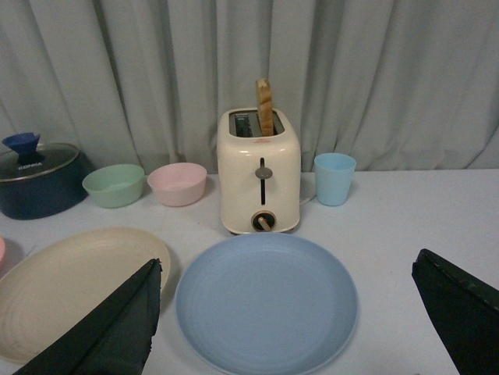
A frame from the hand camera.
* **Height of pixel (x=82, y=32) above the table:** 0.30 m
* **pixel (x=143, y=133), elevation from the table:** 0.11 m
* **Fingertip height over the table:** 0.26 m
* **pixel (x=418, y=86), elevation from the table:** 0.19 m
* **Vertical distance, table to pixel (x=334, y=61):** 0.24 m
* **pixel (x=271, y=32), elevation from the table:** 0.29 m
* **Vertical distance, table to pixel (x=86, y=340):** 0.27 m
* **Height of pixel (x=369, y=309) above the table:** 0.00 m
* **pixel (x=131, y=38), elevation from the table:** 0.29 m
